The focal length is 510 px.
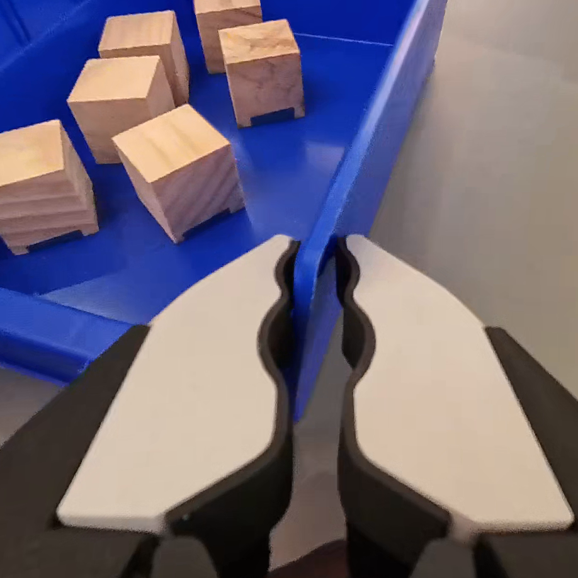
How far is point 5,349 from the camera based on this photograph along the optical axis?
0.17 metres

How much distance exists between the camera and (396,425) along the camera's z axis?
75 mm

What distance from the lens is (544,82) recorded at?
29.5 centimetres

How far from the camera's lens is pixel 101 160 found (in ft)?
0.90

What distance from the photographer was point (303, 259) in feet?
0.38

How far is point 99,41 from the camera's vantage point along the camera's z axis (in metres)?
0.30
